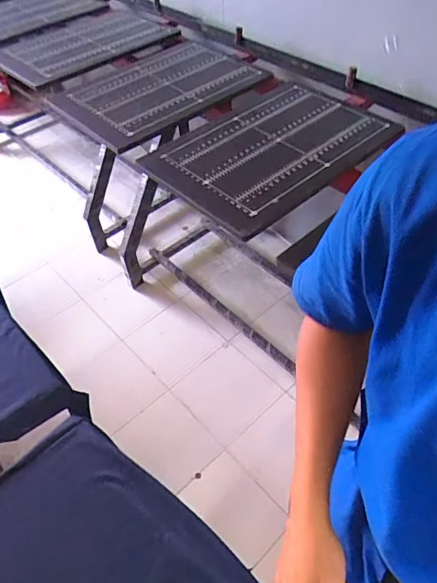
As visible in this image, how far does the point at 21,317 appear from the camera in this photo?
2.00 meters

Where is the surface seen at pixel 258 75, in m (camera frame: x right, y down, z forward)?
(0.131, -0.700, 1.433)

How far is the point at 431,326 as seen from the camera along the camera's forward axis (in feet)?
0.96

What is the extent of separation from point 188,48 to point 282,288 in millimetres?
1031

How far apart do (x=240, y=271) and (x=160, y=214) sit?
1.760 ft

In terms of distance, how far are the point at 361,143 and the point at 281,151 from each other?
21.2cm

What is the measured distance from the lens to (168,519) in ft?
1.91

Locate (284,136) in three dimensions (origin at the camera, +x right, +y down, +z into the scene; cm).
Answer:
(17.8, -41.8, 119.1)

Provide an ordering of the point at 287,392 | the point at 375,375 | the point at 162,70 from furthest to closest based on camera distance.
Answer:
the point at 287,392
the point at 162,70
the point at 375,375

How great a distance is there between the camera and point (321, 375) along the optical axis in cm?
52.6

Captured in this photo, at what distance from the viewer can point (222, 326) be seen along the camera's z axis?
1.92 meters

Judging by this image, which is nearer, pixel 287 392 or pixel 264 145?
pixel 264 145

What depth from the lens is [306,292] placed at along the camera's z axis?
1.525 ft

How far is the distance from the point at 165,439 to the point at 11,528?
100.2cm

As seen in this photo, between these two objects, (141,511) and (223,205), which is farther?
(223,205)

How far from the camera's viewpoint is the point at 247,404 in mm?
1665

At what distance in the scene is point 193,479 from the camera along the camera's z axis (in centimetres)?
148.4

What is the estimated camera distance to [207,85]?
139.1 centimetres

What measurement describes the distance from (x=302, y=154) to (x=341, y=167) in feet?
0.34

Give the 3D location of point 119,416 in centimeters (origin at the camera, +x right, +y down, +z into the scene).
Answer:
(-35.7, 45.0, 159.4)

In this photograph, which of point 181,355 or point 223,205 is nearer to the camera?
point 223,205

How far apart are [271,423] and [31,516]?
3.671 ft

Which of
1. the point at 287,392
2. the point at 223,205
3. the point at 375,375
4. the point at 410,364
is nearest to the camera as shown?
the point at 410,364
